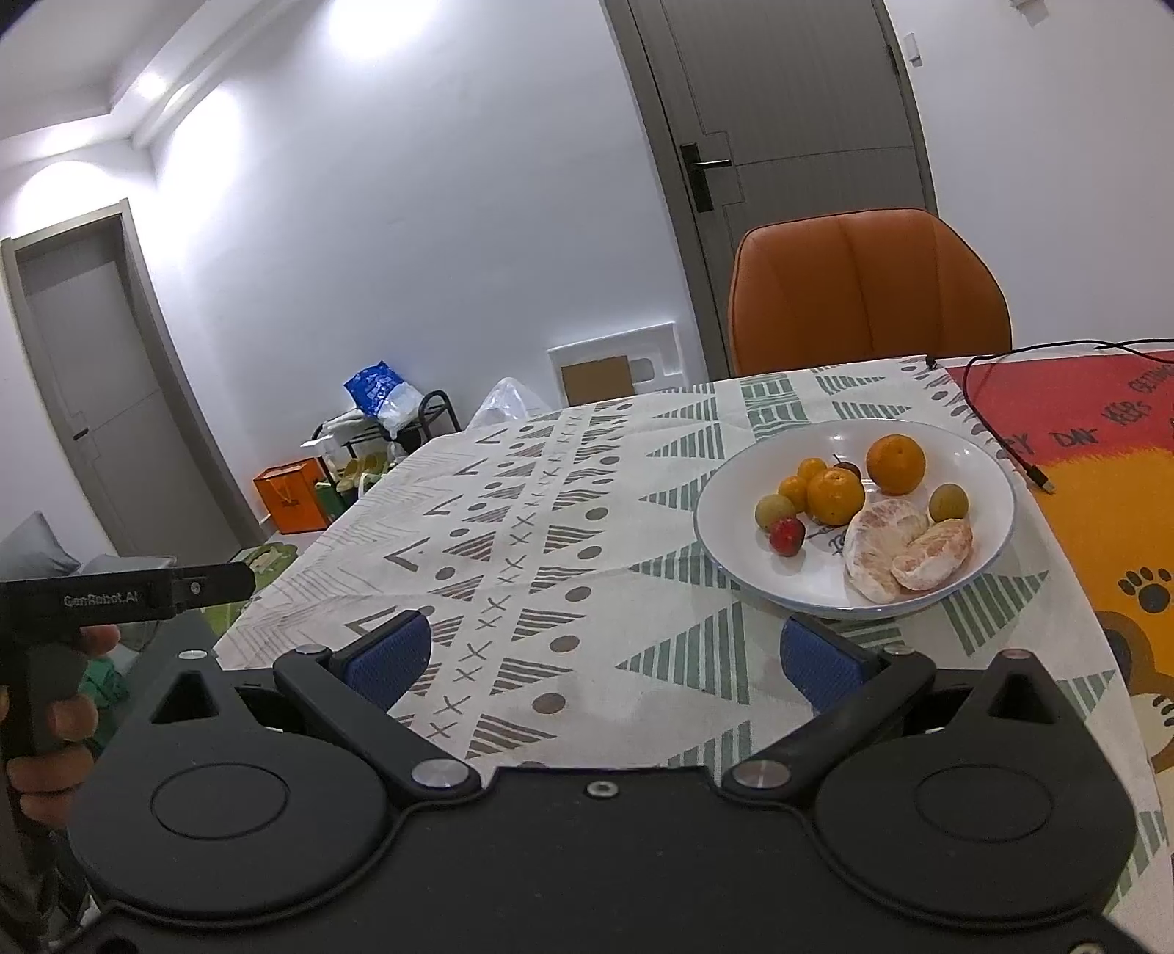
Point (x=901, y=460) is 1.3in above the table.
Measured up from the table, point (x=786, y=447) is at 1.2in.
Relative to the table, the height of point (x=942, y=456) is 1.1in.
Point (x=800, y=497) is 0.8in above the table.
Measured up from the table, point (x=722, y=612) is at 0.0in.
